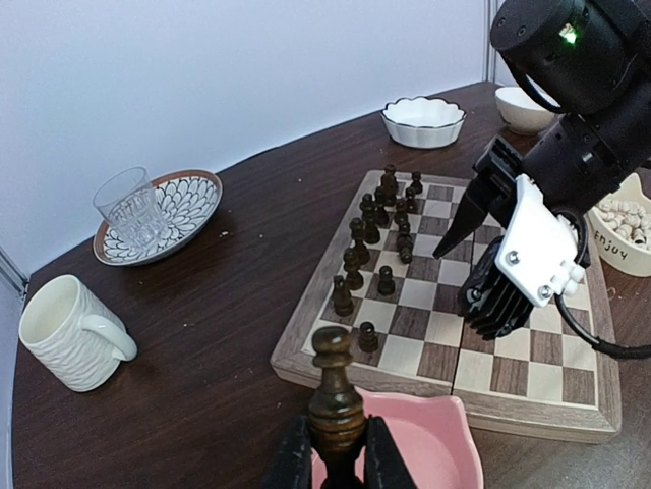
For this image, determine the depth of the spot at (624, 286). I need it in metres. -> 0.280 metres
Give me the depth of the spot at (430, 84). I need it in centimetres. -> 72.2 centimetres
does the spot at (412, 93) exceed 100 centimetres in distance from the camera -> no
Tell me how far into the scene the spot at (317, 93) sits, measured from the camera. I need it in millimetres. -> 601 millimetres
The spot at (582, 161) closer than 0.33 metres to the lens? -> yes
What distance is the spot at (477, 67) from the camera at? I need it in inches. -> 30.1 inches
